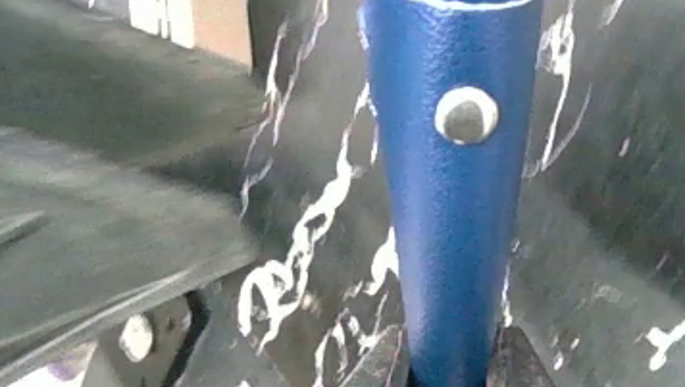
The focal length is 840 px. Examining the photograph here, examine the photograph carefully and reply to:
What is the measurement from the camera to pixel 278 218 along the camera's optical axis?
0.330m

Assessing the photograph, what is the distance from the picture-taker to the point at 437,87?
0.086 metres

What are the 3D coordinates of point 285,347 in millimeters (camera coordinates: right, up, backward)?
(-21, -60, -329)

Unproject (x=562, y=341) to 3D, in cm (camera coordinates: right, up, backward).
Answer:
(6.4, -4.3, -23.5)

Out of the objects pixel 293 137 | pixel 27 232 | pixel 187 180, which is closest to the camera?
pixel 27 232

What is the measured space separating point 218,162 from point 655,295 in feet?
0.658

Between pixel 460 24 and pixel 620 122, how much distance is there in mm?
153

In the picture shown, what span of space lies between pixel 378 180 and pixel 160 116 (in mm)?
99

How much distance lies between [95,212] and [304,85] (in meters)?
0.177

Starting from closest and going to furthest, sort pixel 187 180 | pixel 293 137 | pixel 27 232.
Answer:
pixel 27 232, pixel 293 137, pixel 187 180

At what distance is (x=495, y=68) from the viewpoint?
0.278 ft

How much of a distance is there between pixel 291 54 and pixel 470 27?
0.244 meters

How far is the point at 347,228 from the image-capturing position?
0.302m

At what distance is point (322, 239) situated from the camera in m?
0.312

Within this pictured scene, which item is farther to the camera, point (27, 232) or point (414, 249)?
point (27, 232)

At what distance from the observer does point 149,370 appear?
395 mm

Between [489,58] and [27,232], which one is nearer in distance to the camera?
[489,58]

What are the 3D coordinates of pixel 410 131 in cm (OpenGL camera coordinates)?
(0.8, 0.7, -9.1)

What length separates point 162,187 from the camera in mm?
150

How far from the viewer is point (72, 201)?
0.146 metres

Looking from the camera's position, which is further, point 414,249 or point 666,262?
point 666,262

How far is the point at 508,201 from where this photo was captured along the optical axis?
97 millimetres

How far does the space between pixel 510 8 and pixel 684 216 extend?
0.147m
